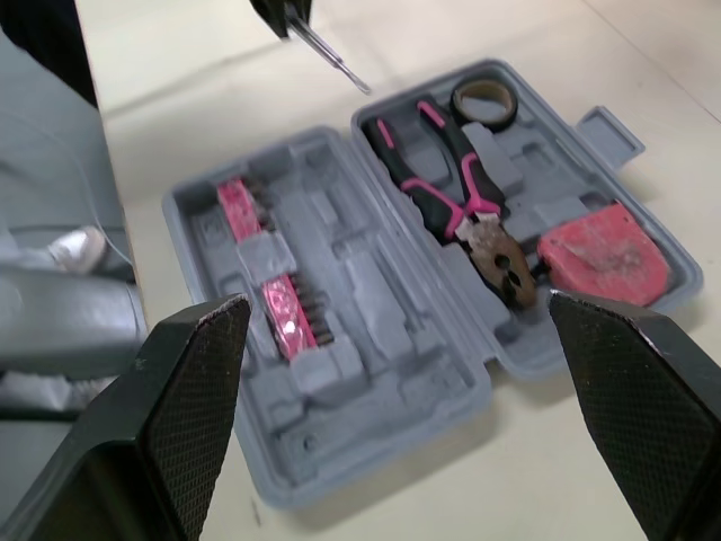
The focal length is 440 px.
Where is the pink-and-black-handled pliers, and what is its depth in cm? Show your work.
Position in the image: (471, 224)
Edge pixels: (427, 227), (494, 185)
Apparent span = sqrt((494 - 427)**2 + (227 - 185)**2) = 79 px
Real span ~ 4.7 cm
Distance = focal length * real span / apparent span = 440 * 4.7 / 79 = 26.2 cm
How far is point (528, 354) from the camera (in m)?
0.218
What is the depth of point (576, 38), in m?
0.339
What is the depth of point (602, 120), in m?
0.263
